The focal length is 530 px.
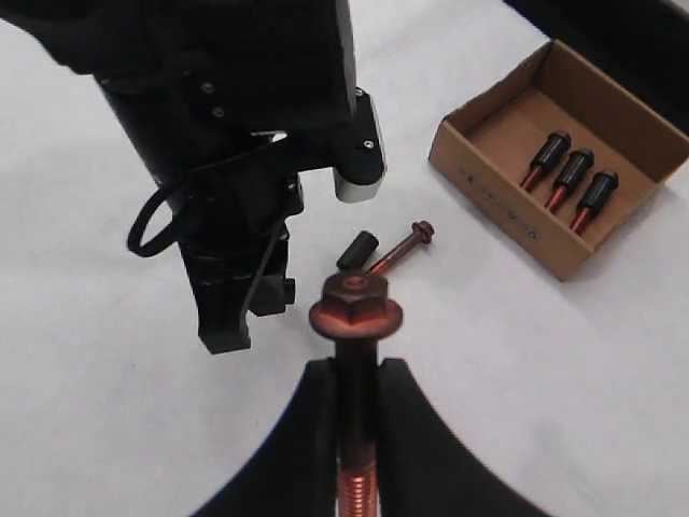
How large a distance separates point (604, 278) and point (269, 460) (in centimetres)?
39.5

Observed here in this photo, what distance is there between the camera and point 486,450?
13.89 inches

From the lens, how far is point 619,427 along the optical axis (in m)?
0.36

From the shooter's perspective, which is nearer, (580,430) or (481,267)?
(580,430)

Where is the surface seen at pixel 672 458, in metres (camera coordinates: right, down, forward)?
(0.216, 0.150, 0.353)

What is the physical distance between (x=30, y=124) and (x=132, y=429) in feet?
0.93

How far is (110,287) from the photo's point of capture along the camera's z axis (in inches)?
15.61

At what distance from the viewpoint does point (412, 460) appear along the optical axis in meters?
0.08

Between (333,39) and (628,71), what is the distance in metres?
0.46

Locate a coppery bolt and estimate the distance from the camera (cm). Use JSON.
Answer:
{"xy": [355, 311], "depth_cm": 9.9}

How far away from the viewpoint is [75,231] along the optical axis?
417 mm

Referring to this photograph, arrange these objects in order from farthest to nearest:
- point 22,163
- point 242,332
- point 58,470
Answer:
point 22,163
point 58,470
point 242,332

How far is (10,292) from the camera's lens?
1.287ft

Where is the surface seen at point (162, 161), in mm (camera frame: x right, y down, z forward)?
(-74, -29, 207)

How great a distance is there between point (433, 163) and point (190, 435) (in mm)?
282

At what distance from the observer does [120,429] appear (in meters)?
0.35

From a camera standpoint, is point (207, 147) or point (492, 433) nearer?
point (207, 147)

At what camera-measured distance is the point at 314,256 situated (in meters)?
0.41
